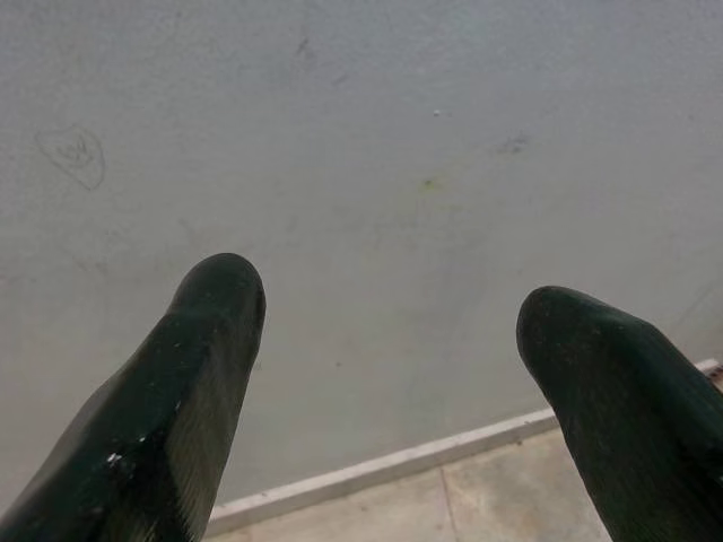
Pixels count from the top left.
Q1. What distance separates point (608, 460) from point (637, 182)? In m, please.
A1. 0.448

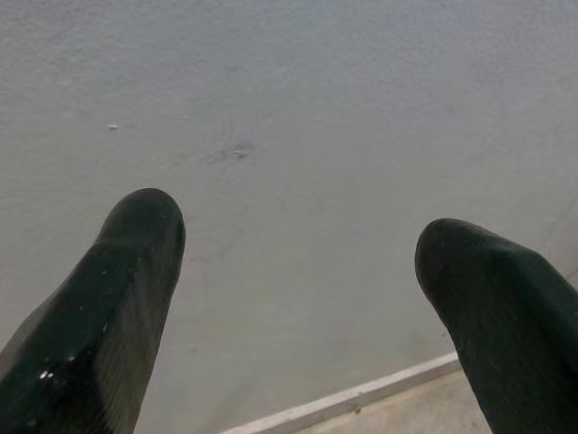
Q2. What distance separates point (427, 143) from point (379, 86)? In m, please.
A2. 0.087

